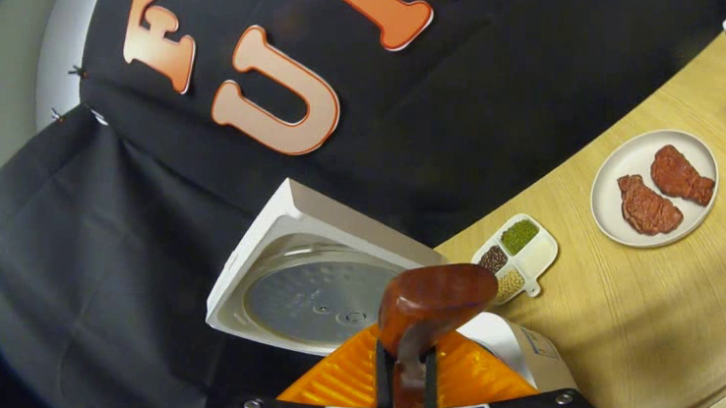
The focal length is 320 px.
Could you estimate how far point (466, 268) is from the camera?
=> 87 millimetres
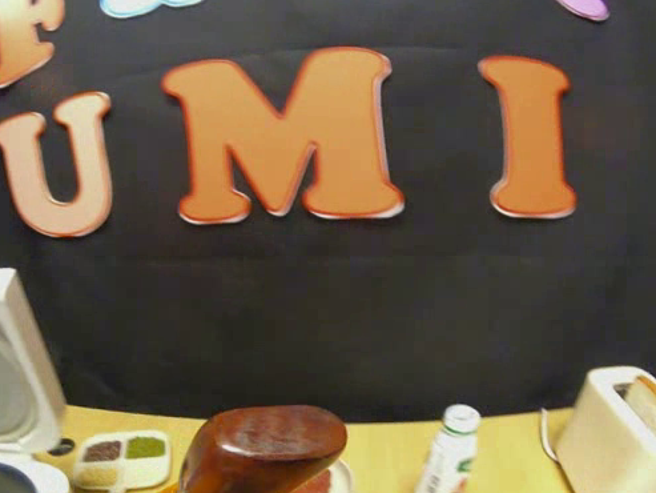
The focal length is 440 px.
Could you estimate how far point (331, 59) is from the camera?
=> 623 millimetres
